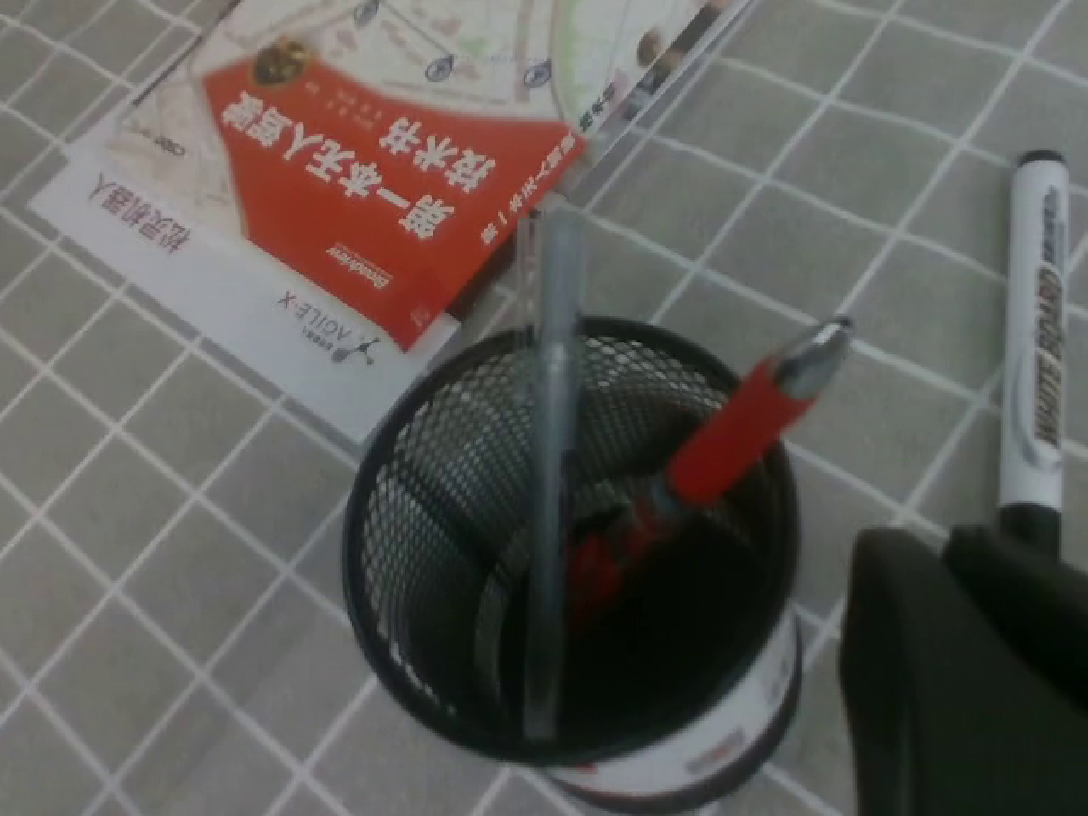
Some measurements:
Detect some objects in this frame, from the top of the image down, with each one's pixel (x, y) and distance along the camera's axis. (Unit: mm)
red pen: [786, 383], 168 mm
whiteboard marker: [1032, 425], 268 mm
black mesh pen holder: [436, 549], 246 mm

